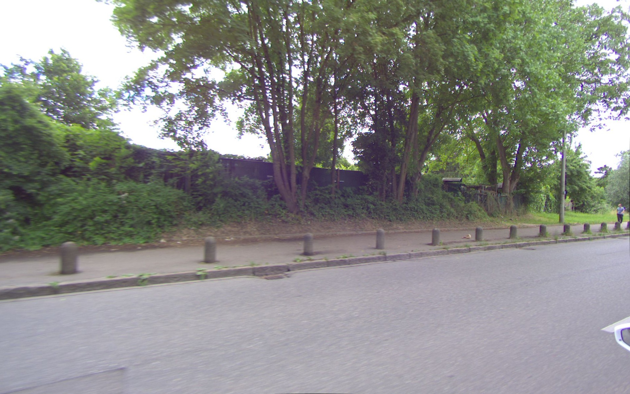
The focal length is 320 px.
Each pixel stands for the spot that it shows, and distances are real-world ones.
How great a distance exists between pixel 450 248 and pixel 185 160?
9.47 meters

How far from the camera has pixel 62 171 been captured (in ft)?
32.2

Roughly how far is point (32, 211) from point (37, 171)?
1.03 m

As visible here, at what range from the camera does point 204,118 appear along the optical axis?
14.3 m

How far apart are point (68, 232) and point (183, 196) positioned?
3320mm

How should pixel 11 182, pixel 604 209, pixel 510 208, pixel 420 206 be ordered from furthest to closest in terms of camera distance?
pixel 604 209 → pixel 510 208 → pixel 420 206 → pixel 11 182

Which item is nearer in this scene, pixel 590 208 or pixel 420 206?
pixel 420 206

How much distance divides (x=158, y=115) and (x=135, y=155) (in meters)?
3.30

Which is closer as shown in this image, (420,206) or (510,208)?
(420,206)

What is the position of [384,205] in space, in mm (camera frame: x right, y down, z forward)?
(3219, 286, 15510)

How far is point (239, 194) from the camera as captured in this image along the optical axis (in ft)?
39.6

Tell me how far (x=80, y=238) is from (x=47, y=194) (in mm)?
1378

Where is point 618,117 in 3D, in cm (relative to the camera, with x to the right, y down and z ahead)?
(2279, -594, 2444)

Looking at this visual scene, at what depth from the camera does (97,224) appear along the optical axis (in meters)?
8.84

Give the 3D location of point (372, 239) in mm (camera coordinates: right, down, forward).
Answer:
(1894, 1327, 11048)

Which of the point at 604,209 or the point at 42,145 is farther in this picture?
the point at 604,209

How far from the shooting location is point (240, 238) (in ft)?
33.1

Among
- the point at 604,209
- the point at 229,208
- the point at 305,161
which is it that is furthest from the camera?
the point at 604,209

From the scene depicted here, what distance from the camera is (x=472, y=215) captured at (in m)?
19.0

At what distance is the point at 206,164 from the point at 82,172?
381 centimetres

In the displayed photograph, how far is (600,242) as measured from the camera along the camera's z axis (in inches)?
539

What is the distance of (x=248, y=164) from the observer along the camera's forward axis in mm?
13090

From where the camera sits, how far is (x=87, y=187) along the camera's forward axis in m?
9.22
